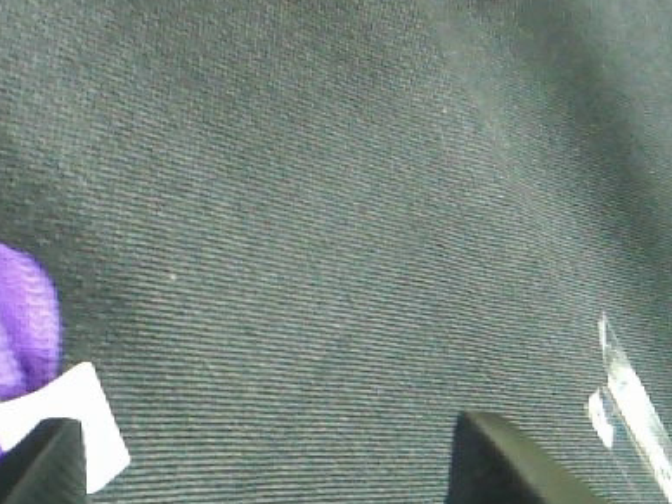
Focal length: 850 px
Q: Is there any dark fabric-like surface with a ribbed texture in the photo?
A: Yes, a dark ribbed surface fills most of the view.
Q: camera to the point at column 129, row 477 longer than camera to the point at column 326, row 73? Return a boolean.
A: false
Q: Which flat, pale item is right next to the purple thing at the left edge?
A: A white piece that looks like paper or card is next to the purple thing.
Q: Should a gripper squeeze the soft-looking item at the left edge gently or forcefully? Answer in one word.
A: Gently
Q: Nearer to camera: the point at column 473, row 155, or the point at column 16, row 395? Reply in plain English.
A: The point at column 16, row 395 sits closer.
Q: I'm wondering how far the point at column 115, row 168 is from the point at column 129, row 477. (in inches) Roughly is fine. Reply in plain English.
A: Just about 3 in.
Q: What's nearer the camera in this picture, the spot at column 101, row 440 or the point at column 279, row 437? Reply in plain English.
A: The spot at column 101, row 440 sits closer.
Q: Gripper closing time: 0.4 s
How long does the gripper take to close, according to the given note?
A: The gripper takes 0.4 s to close.
